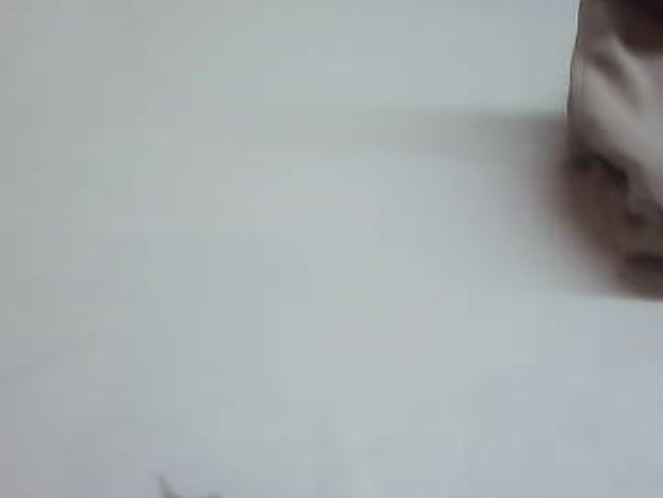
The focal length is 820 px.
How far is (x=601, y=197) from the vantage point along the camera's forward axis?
39.9 cm

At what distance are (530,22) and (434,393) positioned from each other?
13.94 inches

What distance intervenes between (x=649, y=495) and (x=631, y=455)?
1.5 centimetres

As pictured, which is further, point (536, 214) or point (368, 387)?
point (536, 214)

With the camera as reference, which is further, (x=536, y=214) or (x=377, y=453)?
(x=536, y=214)

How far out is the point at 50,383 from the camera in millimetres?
276

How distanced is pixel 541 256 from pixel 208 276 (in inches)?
5.63

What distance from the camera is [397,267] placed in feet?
1.12

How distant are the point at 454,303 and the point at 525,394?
0.05 meters

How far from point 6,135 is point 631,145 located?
0.934ft

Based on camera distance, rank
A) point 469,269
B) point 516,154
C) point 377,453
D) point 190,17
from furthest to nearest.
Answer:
point 190,17 > point 516,154 > point 469,269 > point 377,453

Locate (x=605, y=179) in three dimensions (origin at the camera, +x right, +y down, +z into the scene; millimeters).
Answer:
(130, -33, 394)

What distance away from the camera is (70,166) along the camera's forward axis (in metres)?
0.37

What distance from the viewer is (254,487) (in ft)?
0.83

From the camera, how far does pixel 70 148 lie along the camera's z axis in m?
0.38

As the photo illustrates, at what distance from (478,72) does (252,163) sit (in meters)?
0.17

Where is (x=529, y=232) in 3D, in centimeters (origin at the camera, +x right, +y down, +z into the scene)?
(8.8, -0.7, 37.0)

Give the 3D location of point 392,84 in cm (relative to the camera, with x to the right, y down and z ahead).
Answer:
(3.5, -9.4, 46.9)

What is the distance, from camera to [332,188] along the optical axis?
0.38 meters

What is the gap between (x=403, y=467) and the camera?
0.872ft

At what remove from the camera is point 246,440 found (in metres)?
0.27

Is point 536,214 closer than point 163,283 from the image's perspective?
No

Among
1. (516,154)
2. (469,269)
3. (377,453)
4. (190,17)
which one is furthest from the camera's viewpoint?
(190,17)
